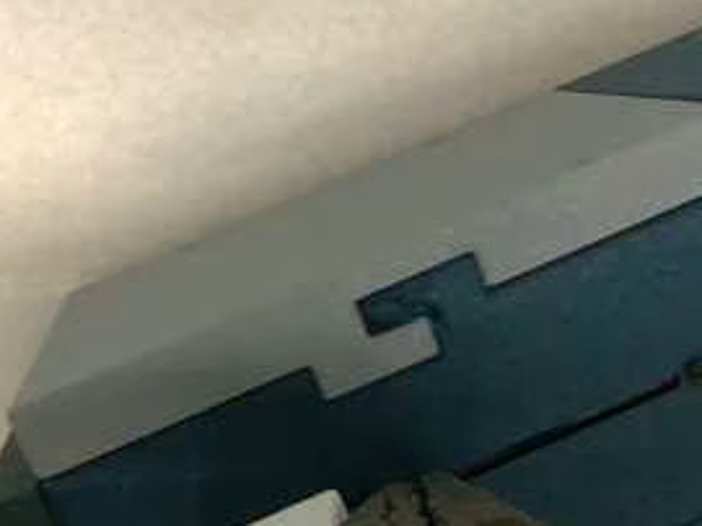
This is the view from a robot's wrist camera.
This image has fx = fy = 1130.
Query: Checking: how far is the surface at (695,387) from the surface at (700,397) (metres)? Just the number.
Result: 0.002
Query: I want to know how far the surface at (392,99) is from the surface at (584,164). In metres, please. Just the number.
Result: 0.086
Query: Tell me if the surface at (392,99) is beyond 0.15 metres from the camera.
Result: yep
Query: camera to the surface at (695,387) distance pls
In metres, please. Just the number.
Result: 0.150
Query: Depth reading at the surface at (501,211) (metres)? Just the number.
Result: 0.143
Query: Tell me if the surface at (700,397) is beyond 0.06 metres from the camera.
Result: yep
